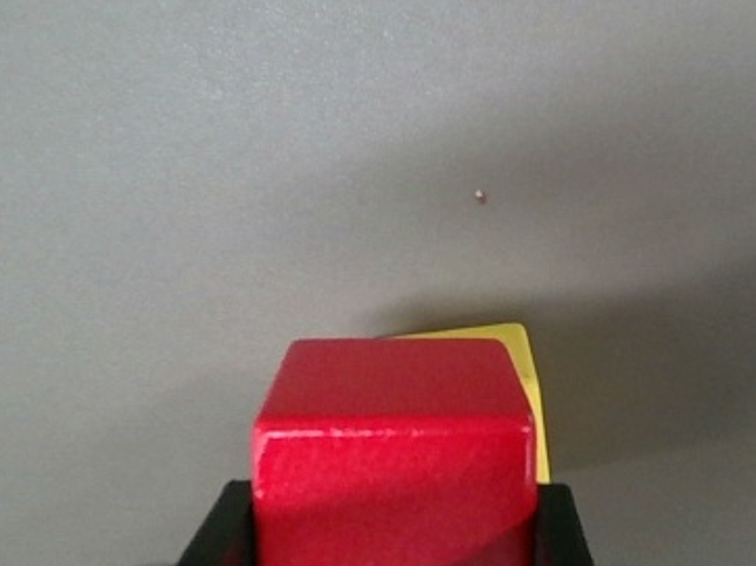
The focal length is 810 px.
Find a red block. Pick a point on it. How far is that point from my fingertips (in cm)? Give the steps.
Where the fingertips would meet: at (396, 526), depth ≈ 16.4 cm
Red block: at (395, 493), depth ≈ 14.5 cm
Forward = object depth - fingertip depth = 14.5 - 16.4 = -1.9 cm
Right of the fingertips ≈ 0.1 cm
Down from the fingertips ≈ -1.3 cm
Total distance = √(forward² + right² + down²) = √((-1.9)² + 0.1² + (-1.3)²) = 2.3 cm
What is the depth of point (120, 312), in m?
0.242
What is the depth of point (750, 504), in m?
0.248
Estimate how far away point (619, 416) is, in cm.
24.4
